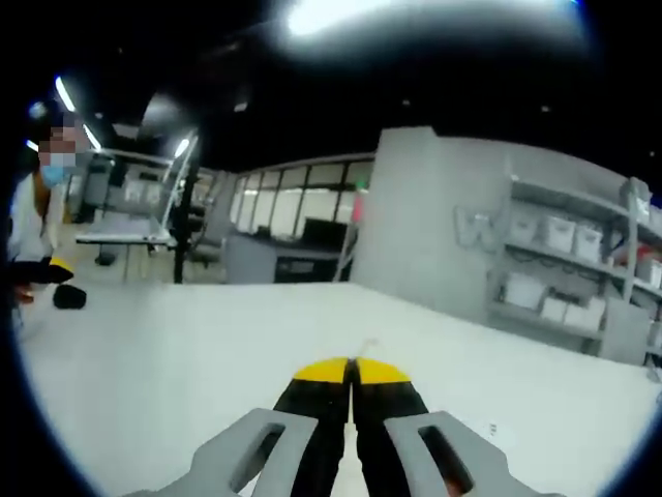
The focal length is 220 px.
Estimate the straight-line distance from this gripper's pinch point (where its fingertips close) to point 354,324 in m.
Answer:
0.44

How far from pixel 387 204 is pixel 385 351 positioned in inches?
93.62

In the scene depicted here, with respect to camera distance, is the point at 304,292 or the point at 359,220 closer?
the point at 304,292

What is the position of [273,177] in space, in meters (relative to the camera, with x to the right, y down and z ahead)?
(-1.725, -1.938, 4.907)

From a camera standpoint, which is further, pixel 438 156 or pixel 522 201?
pixel 438 156

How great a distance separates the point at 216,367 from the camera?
0.804 feet

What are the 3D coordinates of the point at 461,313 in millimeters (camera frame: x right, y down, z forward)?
(1156, 551, 1905)

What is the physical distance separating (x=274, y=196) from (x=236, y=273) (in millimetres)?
2918

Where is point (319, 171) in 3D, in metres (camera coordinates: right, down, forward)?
(-0.503, -1.696, 4.094)

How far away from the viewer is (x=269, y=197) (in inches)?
193.99

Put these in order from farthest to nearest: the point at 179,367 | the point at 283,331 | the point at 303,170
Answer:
the point at 303,170 → the point at 283,331 → the point at 179,367

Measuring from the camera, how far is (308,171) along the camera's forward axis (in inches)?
167.97

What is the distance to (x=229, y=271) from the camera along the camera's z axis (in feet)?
8.42

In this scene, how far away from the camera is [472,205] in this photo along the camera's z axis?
1.95 metres

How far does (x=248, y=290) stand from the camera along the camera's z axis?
627 millimetres

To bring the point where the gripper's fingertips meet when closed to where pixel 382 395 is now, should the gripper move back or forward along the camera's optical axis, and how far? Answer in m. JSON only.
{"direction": "back", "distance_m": 0.052}

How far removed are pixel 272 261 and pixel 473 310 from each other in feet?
6.67

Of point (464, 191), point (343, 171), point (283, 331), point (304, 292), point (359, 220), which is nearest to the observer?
point (283, 331)

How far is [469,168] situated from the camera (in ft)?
6.54

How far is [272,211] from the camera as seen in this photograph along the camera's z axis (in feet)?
15.95

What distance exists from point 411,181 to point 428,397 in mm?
2512

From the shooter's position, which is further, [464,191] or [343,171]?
[343,171]

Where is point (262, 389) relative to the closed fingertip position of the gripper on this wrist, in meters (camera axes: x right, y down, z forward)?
(-0.119, 0.117, 0.107)

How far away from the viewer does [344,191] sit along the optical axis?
12.098 ft

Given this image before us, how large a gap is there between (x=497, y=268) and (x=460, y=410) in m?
1.95

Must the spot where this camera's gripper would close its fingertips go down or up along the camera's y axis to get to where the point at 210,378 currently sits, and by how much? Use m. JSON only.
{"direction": "down", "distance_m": 0.103}

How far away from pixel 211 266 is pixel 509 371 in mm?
3490
